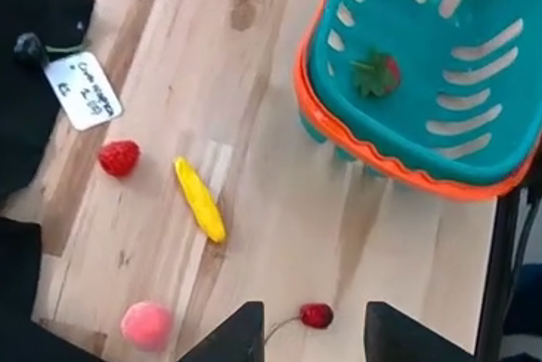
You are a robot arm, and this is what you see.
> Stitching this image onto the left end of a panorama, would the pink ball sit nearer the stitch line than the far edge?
no
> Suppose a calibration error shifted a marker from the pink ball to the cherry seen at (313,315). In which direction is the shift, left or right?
right
